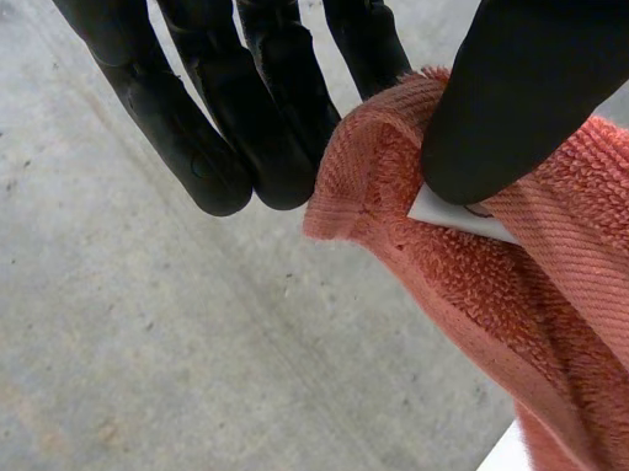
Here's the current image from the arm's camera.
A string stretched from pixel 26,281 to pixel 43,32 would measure 16.0 in.
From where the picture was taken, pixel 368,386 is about 30.0 in away.
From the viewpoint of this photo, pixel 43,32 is 30.7 in away.
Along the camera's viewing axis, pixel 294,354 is 29.3 in out.
